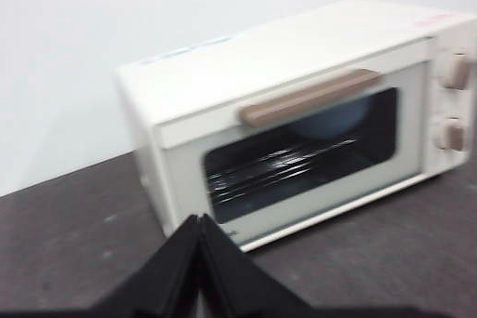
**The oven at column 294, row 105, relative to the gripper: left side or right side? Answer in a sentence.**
To center on the oven at column 294, row 105, the arm must translate right.

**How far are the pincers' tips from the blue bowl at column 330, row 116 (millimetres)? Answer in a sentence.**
The blue bowl at column 330, row 116 lies roughly 335 millimetres from the fingertips.

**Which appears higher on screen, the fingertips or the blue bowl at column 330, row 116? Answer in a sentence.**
In the photo, the blue bowl at column 330, row 116 appears higher than the fingertips.

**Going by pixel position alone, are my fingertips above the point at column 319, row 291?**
Yes.

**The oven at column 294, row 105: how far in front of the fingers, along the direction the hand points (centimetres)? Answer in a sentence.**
The approach-axis offset between the TCP and the oven at column 294, row 105 is 25.4 centimetres.

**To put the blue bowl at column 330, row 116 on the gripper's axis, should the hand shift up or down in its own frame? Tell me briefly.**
It's down.

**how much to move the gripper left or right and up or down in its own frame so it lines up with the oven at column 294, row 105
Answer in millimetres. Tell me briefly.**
You'd move 83 millimetres to the right and 28 millimetres down.

